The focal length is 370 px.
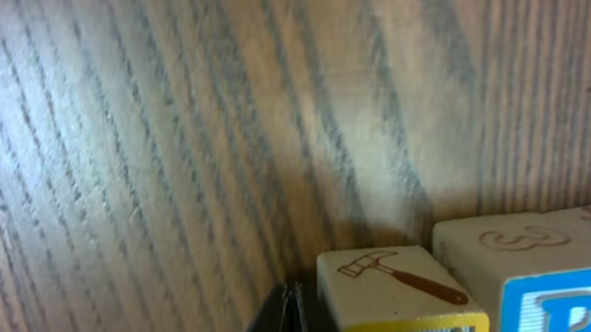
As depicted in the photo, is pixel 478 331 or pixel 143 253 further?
pixel 143 253

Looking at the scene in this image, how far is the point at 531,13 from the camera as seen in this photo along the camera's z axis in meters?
0.090

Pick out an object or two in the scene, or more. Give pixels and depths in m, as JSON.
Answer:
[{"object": "hammer block", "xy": [390, 275], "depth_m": 0.085}]

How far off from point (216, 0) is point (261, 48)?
0.047 ft

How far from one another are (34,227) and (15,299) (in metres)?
0.021

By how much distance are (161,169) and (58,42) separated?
0.118ft

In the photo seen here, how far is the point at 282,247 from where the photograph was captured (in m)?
0.097

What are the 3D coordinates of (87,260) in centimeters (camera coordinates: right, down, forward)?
(-5.3, 2.4, 9.3)

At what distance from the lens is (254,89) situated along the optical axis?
88 millimetres

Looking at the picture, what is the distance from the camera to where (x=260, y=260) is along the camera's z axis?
0.097 meters

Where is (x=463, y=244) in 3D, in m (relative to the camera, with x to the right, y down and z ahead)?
(0.039, 0.018, 0.086)

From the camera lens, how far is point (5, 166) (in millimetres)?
86

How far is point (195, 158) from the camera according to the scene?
9.0 centimetres

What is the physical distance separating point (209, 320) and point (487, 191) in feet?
0.271

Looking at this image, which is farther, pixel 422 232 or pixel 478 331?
pixel 422 232

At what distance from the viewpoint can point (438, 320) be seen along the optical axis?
7.1 centimetres

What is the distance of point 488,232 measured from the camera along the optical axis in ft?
0.295
